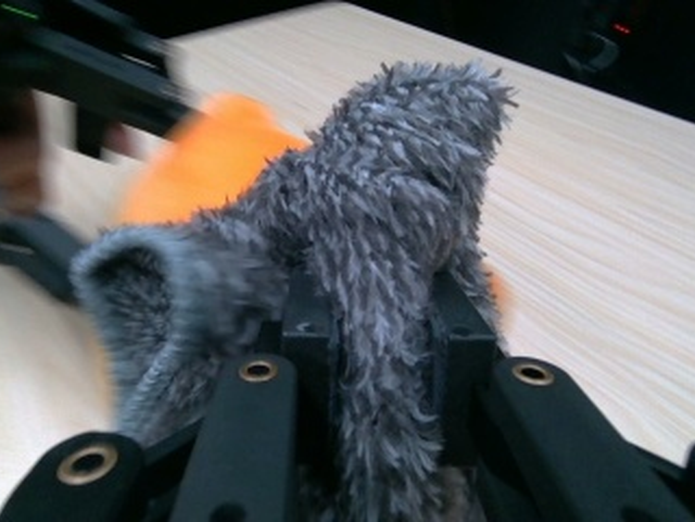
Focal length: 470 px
The distance between the camera and the point at (1,429) comes out to 20 cm.
The distance between the camera and the grey fuzzy cloth at (372,251) comes out to 8 cm.
The distance between the camera and the point at (300,244) comes out to 9 cm.
The distance between the camera and the point at (433,416) comes out to 8 cm.
The distance between the camera and the point at (472,368) comes out to 7 cm.
The distance between the camera and the point at (504,299) comes out to 27 cm.
The camera depth at the point at (22,153) is 19 cm.
